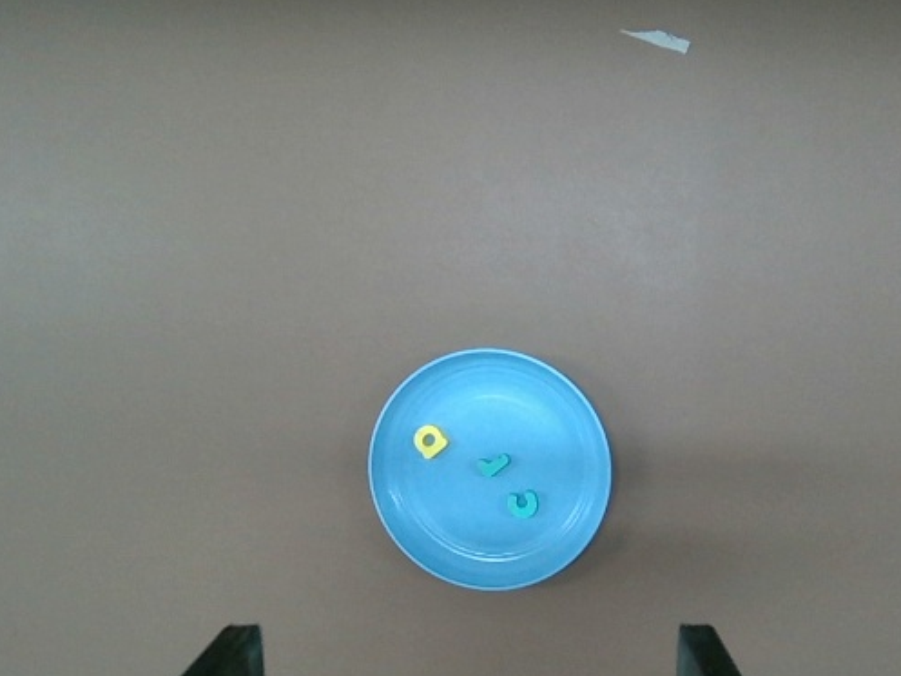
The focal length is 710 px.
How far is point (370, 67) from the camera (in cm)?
57.8
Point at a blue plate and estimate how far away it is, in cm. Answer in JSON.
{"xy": [488, 521], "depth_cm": 59.1}
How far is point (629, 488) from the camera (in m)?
0.581
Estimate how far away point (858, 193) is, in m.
0.540
